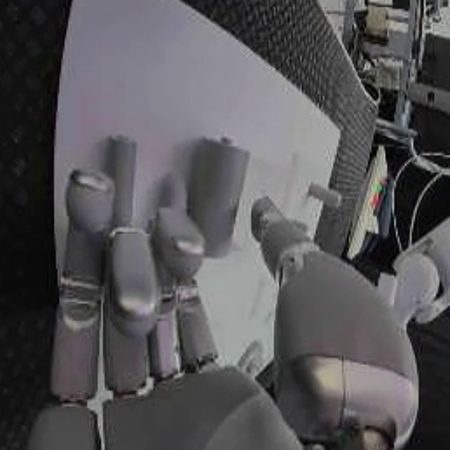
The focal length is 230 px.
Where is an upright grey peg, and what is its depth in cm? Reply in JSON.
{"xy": [218, 189], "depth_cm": 14.2}
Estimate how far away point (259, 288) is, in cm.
28.5
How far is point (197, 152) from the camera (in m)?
0.151
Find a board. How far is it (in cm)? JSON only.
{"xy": [164, 77], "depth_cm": 11.7}
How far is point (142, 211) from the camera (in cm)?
13.5
